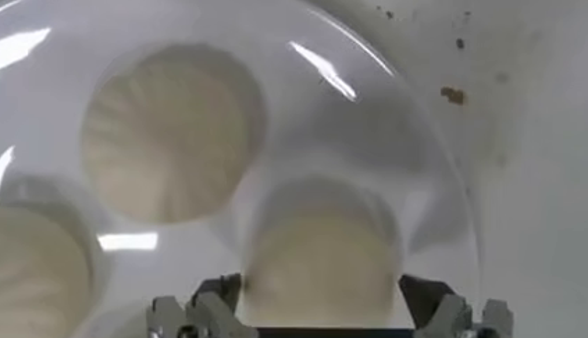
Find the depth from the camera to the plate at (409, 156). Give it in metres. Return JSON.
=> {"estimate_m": 0.241}
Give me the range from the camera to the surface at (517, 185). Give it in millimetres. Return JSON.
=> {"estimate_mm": 266}
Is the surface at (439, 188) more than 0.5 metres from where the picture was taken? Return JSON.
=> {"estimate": false}
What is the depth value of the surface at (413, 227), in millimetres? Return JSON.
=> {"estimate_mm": 247}
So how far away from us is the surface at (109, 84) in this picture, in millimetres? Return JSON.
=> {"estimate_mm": 222}
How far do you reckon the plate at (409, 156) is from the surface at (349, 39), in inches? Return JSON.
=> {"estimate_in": 2.6}
